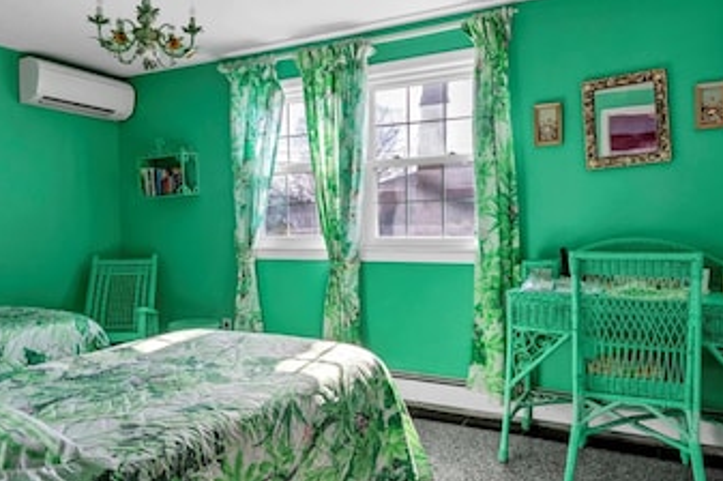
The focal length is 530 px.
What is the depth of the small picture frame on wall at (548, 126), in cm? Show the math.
Endpoints: (548, 101), (548, 146)
True size ≈ 26.0 cm
Size in the image = 146 − 101 = 45 px
Depth = focal length × true size ÷ size in the image = 530 × 26.0 ÷ 45 = 306.2 cm
